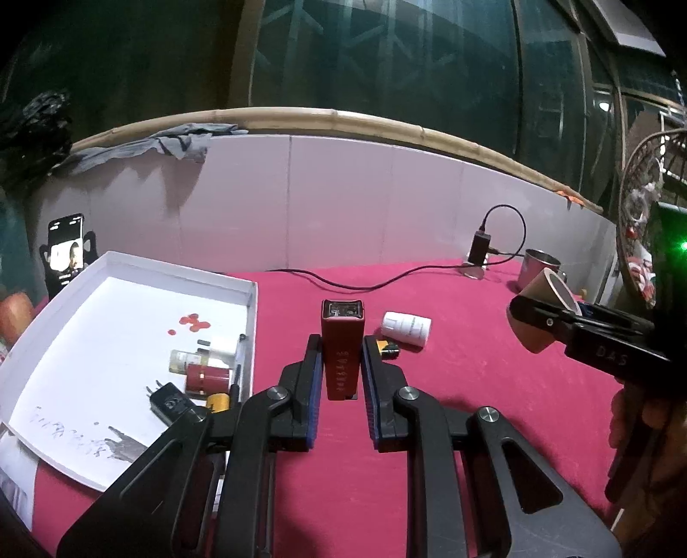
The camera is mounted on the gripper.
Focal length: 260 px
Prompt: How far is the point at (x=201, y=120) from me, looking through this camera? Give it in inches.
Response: 13.7 inches

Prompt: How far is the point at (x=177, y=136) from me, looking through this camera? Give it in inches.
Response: 13.0 inches

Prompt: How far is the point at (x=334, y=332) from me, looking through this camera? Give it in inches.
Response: 4.0 inches

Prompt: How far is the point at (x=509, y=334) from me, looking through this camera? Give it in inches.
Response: 13.9 inches

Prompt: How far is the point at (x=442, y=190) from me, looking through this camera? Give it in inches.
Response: 21.2 inches

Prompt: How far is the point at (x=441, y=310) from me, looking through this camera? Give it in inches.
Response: 16.2 inches

